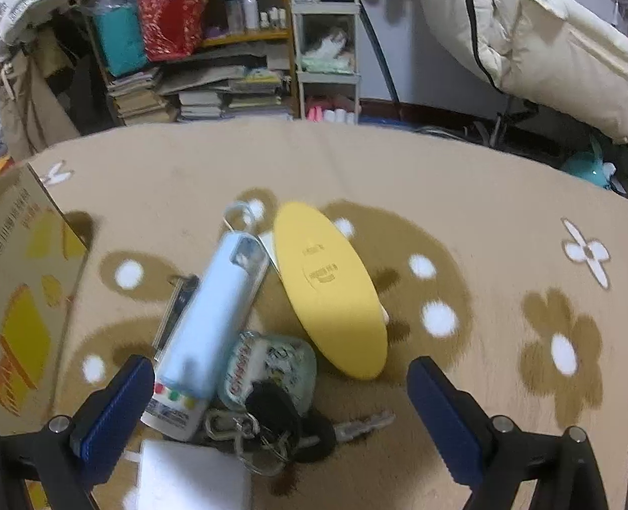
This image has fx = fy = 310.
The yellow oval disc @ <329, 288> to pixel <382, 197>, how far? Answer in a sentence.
The distance separating the yellow oval disc @ <329, 288> and pixel <382, 197> is roughly 0.121 meters.
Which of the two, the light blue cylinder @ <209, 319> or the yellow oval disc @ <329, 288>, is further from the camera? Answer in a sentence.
Out of the light blue cylinder @ <209, 319> and the yellow oval disc @ <329, 288>, the one further from the camera is the yellow oval disc.
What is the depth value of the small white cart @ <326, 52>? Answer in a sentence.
From where the picture was taken, the small white cart @ <326, 52> is about 0.805 meters away.
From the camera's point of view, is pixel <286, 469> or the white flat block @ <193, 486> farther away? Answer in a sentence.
Depth comparison of the white flat block @ <193, 486> and pixel <286, 469>: the farther is pixel <286, 469>.
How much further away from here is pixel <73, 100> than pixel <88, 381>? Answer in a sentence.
The distance from the camera to pixel <73, 100> exceeds that to pixel <88, 381> by 0.656 meters.
